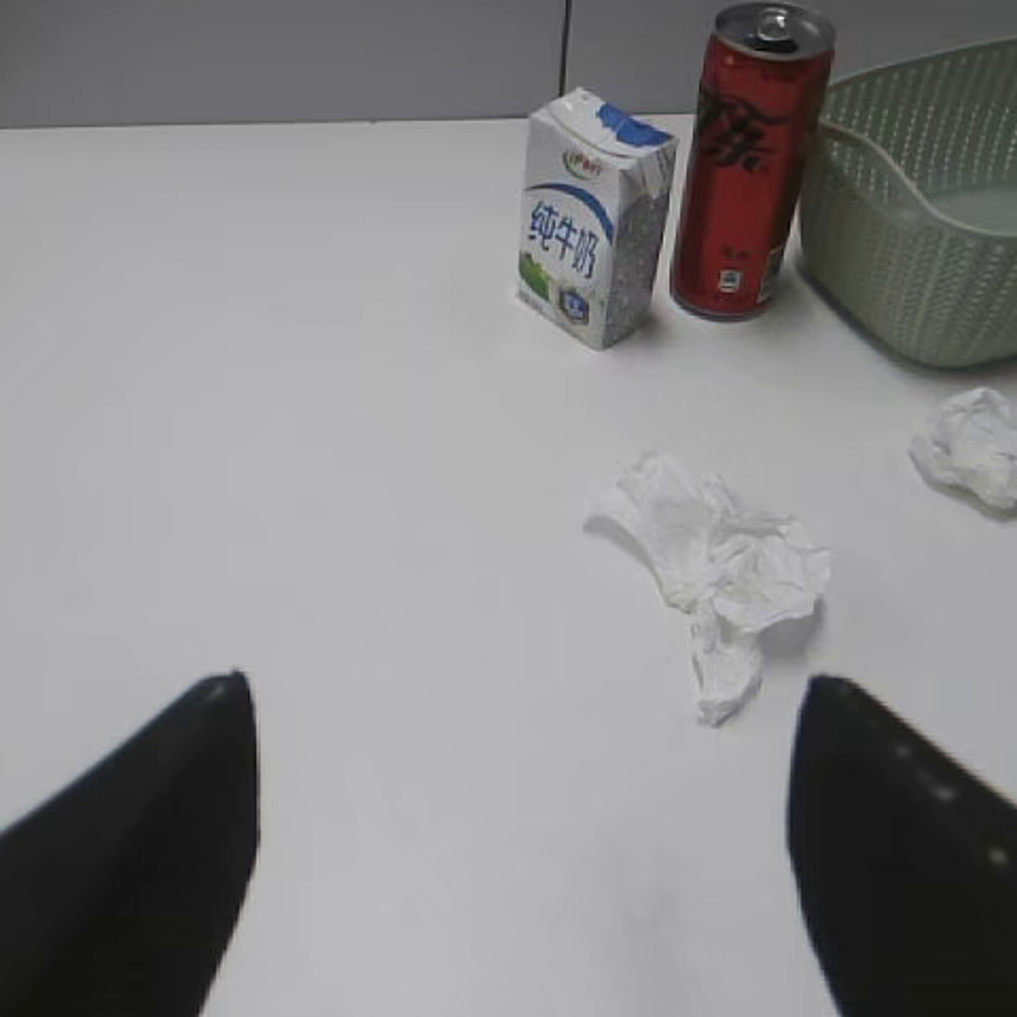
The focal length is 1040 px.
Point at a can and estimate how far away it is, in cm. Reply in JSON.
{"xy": [768, 54], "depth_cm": 45.6}
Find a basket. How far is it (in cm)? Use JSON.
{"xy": [990, 206], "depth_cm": 61.4}
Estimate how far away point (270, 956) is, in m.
0.34
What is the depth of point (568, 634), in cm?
42.2
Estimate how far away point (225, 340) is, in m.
0.54
